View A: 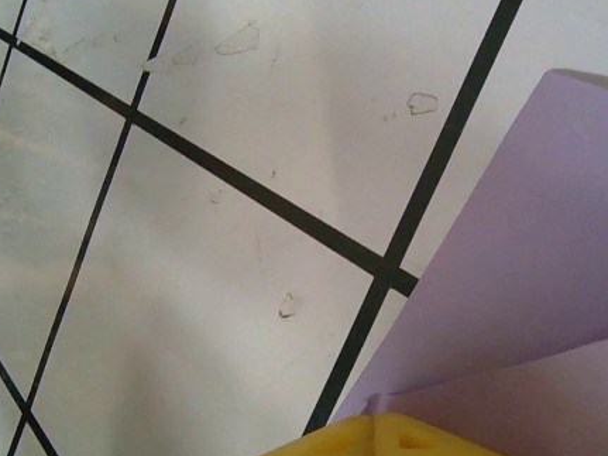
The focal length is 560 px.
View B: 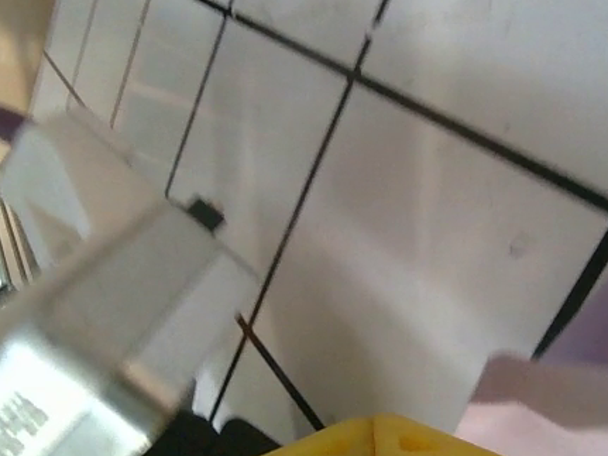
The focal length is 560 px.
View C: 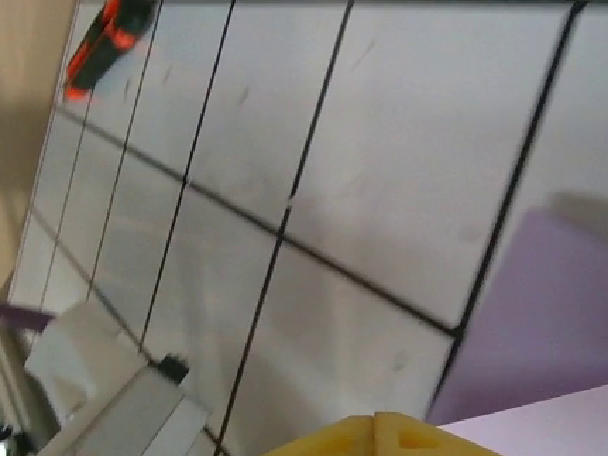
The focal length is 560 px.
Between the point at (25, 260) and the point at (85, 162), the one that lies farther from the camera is the point at (25, 260).
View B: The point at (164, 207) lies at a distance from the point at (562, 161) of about 3.4 inches.
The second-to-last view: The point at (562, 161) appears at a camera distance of 4.7 inches.
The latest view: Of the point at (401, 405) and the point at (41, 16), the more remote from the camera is the point at (41, 16).
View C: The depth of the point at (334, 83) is 8.8 inches.
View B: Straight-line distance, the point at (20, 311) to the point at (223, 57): 7.6 inches.
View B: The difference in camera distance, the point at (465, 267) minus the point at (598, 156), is 0.9 inches.
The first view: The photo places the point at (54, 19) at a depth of 8.2 inches.
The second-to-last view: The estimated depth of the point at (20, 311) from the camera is 3.2 inches.
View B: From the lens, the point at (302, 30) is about 8.2 inches away.
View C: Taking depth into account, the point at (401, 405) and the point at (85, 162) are 14.4 inches apart.
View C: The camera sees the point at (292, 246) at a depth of 9.1 inches.
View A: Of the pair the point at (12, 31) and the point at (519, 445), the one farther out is the point at (12, 31).
